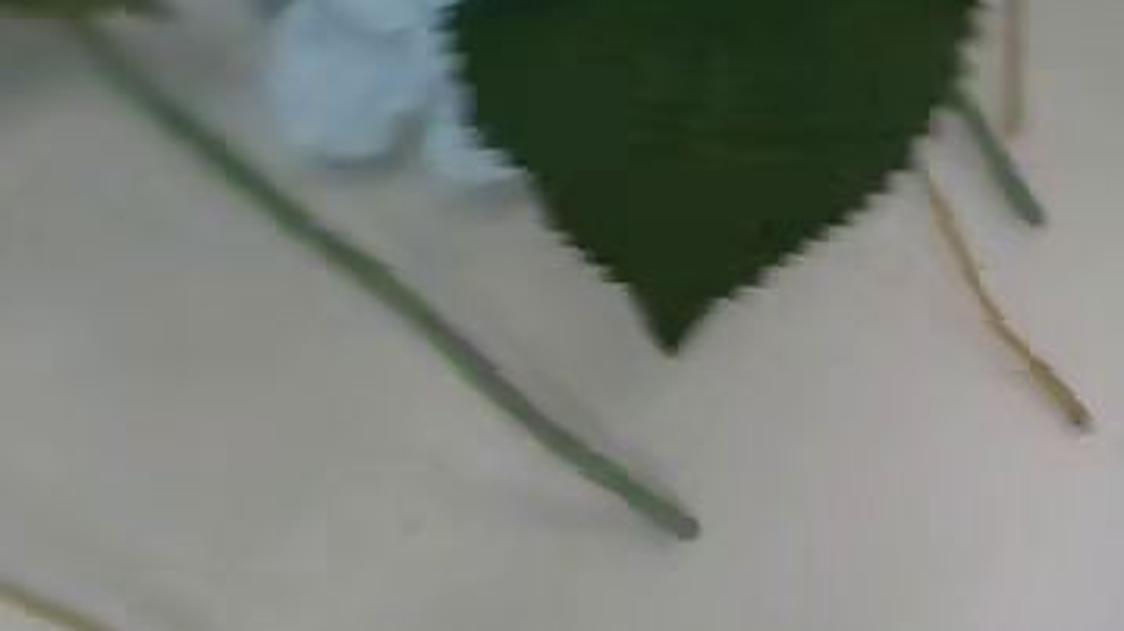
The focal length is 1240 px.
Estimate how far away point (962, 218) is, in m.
0.355
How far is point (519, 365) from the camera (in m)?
0.287
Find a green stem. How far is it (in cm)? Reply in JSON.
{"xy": [95, 42], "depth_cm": 23.5}
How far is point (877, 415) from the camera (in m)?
0.345
